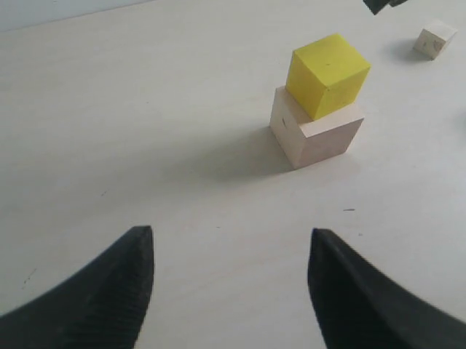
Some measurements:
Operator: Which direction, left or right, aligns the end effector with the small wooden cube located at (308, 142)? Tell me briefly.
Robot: My answer: right.
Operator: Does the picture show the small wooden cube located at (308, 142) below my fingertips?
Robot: No.
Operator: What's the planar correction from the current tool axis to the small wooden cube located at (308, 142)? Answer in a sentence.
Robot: The gripper should go 8.8 centimetres right and 5.7 centimetres down.
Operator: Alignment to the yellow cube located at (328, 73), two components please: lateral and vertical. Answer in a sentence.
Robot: Translate 9.9 centimetres right and 2.4 centimetres up.
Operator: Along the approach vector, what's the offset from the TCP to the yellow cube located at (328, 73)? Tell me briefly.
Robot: Close to 28.2 centimetres.
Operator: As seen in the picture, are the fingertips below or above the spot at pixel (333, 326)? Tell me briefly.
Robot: In the picture, the fingertips are above the spot at pixel (333, 326).
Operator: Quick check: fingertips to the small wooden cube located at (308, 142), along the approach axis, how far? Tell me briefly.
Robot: Something like 29.7 centimetres.
